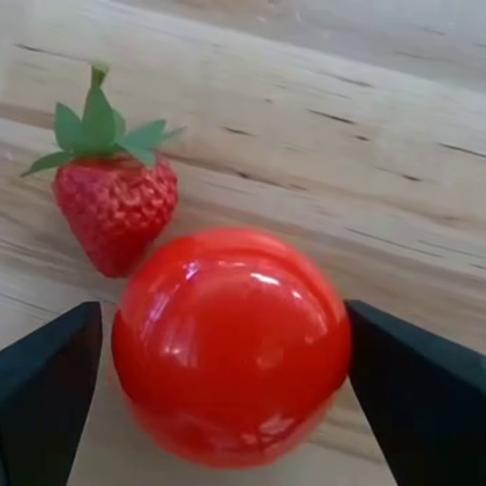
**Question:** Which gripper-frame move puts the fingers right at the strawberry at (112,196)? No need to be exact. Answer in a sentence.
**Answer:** For the jaws to reach the strawberry at (112,196), they need to travel 0.03 m to the left, 0.03 m up and 0.00 m forward.

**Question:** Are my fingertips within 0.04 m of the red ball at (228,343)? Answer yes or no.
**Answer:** Yes.

